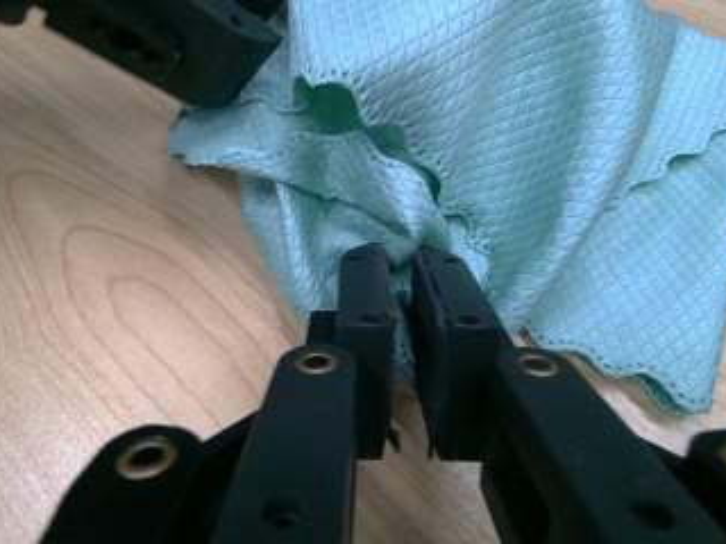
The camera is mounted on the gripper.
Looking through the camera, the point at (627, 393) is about 10.5 cm away.
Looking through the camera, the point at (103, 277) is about 12.0 cm away.
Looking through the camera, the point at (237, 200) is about 13.2 cm away.
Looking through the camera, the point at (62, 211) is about 13.1 cm away.
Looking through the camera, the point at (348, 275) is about 8.5 cm away.
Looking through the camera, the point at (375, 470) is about 9.8 cm away.
